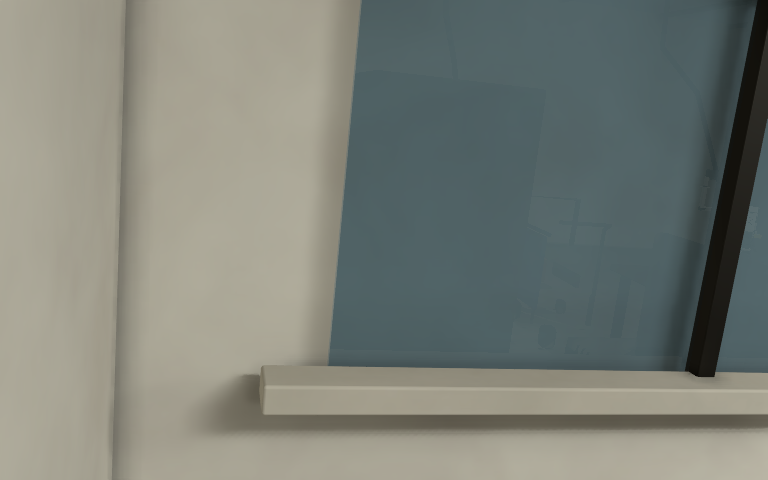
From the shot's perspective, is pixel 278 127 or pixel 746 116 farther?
pixel 746 116

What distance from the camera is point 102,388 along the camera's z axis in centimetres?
92.0

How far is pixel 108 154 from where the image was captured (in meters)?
0.86

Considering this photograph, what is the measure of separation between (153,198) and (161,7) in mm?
263

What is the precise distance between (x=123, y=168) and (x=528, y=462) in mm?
829

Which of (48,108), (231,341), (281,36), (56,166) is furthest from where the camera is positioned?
(231,341)

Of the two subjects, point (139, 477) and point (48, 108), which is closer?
point (48, 108)

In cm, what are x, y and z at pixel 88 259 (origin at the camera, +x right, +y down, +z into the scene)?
(-33.0, 2.2, 77.0)

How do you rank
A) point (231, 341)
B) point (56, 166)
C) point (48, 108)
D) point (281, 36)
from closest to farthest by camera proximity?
1. point (48, 108)
2. point (56, 166)
3. point (281, 36)
4. point (231, 341)

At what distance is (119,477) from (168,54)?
64.1cm

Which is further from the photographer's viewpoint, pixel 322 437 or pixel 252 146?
pixel 322 437

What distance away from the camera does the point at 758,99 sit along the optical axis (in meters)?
1.07

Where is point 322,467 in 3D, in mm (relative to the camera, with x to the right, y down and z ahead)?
(-101, 373, 1131)

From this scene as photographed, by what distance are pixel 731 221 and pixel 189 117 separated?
2.809ft

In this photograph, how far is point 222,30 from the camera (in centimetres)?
95.9

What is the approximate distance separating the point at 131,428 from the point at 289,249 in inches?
14.33

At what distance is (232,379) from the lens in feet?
3.50

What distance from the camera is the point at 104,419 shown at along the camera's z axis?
0.95 metres

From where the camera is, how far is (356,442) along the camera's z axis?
1.14 m

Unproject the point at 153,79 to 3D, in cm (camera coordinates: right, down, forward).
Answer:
(-31.9, -22.2, 95.3)

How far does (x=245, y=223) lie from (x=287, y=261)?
0.281 feet

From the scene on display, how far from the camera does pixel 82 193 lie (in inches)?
28.21

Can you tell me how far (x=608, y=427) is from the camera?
123.5 cm
